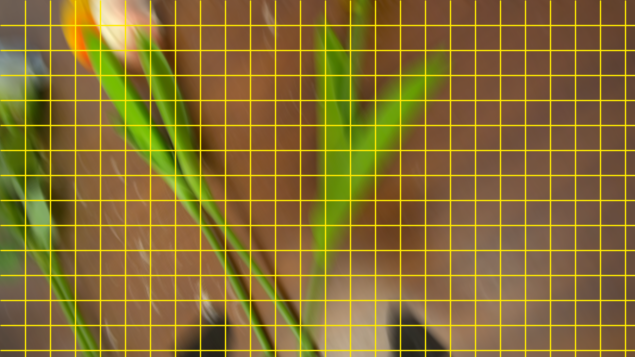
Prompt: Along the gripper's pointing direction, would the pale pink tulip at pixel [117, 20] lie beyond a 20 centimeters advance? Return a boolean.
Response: False

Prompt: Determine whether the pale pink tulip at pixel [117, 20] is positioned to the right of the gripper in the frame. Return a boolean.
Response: False

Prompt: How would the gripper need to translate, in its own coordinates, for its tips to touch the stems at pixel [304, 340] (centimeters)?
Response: Left 0.2 centimeters, down 5.8 centimeters, forward 3.3 centimeters

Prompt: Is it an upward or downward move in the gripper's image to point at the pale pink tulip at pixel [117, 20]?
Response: Up

